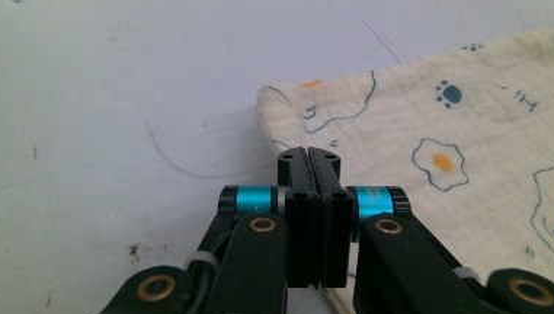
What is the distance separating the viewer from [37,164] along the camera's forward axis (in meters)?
0.119

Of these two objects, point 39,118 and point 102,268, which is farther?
point 39,118

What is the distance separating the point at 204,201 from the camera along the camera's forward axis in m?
0.122

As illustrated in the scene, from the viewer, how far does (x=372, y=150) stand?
5.90 inches

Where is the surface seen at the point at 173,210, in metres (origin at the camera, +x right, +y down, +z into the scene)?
(-0.039, 0.020, 0.118)

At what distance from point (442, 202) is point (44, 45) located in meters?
0.201

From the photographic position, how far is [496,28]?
0.237 metres

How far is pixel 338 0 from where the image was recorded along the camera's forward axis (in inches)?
8.54

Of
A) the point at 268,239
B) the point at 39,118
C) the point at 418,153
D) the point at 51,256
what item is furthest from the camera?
the point at 418,153

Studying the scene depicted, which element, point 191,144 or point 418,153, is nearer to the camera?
point 191,144

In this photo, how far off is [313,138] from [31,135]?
11.7cm

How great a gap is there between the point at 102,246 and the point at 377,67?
0.538ft

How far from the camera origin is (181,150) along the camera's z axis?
13.3 centimetres

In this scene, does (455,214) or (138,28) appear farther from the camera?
(138,28)

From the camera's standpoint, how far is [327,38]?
192mm

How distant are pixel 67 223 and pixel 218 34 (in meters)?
0.122

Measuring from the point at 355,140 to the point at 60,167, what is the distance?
12.5 cm

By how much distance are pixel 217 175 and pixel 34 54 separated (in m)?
0.107

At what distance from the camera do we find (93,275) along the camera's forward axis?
0.102m

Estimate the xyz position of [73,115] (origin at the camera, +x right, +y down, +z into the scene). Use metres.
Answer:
(-0.087, -0.018, 0.133)

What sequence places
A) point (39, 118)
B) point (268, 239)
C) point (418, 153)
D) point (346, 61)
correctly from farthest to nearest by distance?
point (346, 61) > point (418, 153) > point (39, 118) > point (268, 239)

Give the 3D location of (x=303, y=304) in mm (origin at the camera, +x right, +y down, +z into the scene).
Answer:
(8, 45, 95)

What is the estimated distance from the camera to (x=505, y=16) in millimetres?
249
